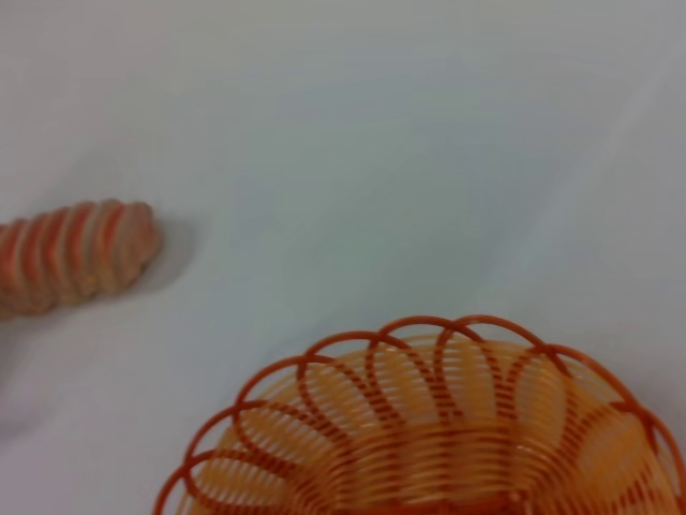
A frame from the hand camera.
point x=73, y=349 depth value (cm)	38.7
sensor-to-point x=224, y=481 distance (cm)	27.3
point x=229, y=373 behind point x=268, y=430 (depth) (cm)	6.5
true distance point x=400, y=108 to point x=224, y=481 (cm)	25.3
